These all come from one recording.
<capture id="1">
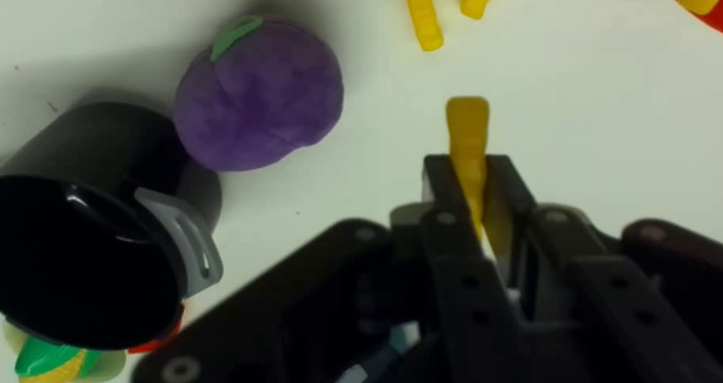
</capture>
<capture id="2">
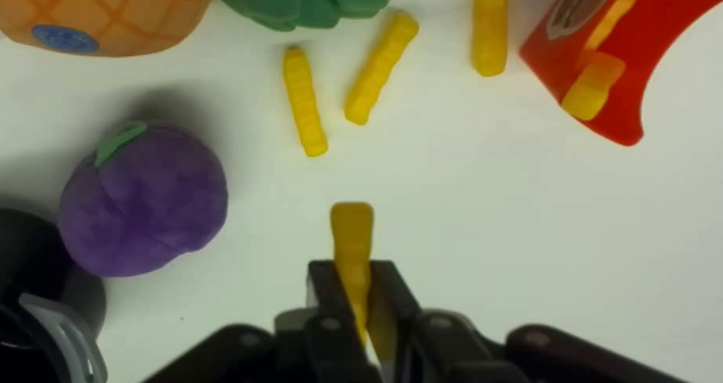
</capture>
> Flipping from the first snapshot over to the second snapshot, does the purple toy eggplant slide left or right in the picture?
left
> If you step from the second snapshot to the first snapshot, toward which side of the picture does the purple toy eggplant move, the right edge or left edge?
right edge
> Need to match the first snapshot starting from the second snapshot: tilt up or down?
down
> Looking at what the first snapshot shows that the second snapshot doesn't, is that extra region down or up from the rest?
down
